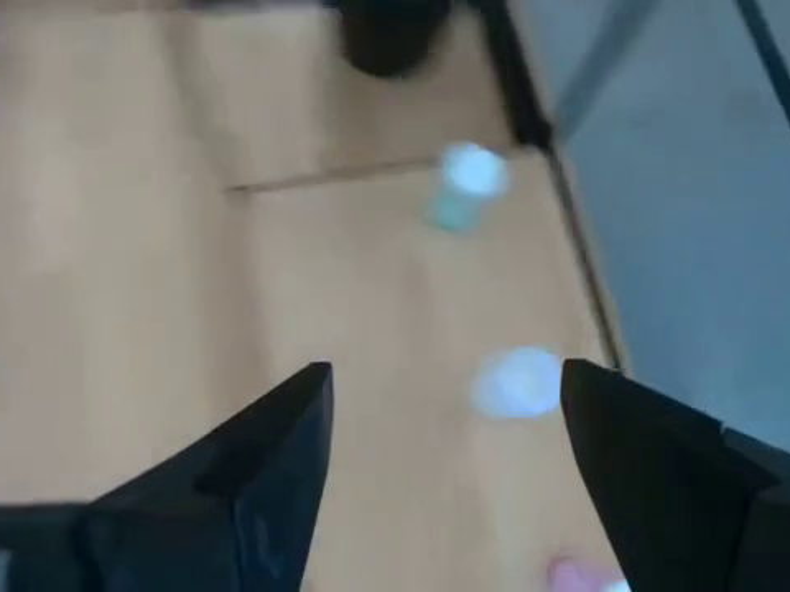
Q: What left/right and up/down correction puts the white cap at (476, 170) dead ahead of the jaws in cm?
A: Jog 2.7 cm right and 2.0 cm up.
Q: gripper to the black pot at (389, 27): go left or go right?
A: Left, I think.
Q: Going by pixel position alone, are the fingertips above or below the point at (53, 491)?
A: The fingertips appear above the point at (53, 491) in the photo.
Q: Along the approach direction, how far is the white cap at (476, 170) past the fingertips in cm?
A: Looks like 17.5 cm.
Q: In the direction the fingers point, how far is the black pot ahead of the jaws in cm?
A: 28.0 cm or so.
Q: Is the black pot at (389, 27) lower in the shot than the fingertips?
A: No.
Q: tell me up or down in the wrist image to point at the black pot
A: I'd say up.
